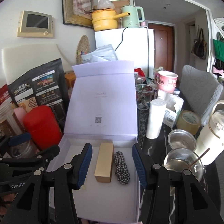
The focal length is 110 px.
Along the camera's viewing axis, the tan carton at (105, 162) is 22.9 cm out.
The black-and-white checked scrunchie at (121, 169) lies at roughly 23.0 cm from the camera.
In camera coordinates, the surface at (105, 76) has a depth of 37.1 cm.
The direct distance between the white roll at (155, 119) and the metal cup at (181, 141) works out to 12.8 cm.
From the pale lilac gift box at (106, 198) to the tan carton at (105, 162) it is 9.4 cm.
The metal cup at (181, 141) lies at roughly 28.4 cm from the camera.
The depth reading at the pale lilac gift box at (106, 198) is 18.8 cm.
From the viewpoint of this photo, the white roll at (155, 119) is 29.1 cm away.
